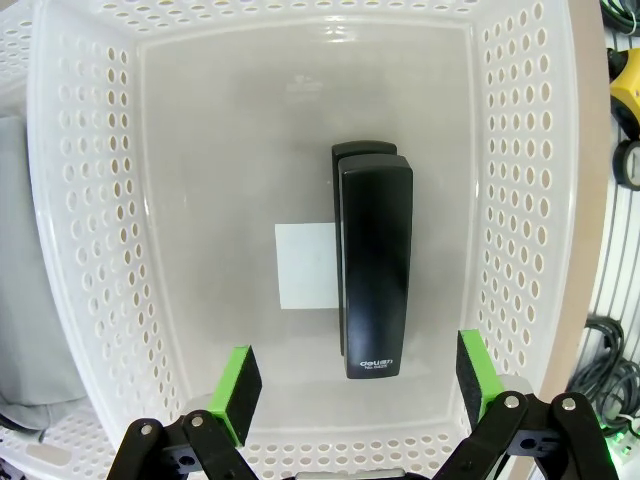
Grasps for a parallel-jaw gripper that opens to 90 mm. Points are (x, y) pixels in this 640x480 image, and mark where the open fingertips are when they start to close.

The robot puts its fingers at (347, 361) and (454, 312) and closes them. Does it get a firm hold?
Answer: No

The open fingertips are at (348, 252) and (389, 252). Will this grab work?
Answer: No

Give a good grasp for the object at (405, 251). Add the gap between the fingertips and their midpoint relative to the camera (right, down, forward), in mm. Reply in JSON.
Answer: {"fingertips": [[317, 271], [418, 265]], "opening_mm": 50, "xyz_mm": [23, 11, 177]}

